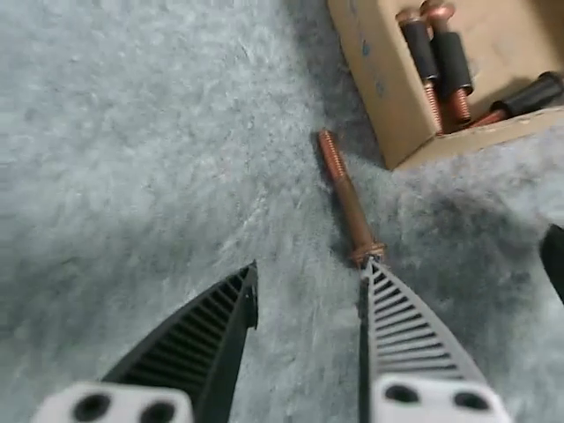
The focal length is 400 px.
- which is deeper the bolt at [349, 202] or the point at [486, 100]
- I'd go with the point at [486, 100].
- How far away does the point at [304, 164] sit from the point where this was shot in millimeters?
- The depth is 216 mm.
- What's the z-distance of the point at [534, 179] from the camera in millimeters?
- Roughly 223 mm.
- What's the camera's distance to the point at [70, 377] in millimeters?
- Looks like 178 mm.
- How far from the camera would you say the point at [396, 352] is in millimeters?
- Roughly 88 mm from the viewpoint.
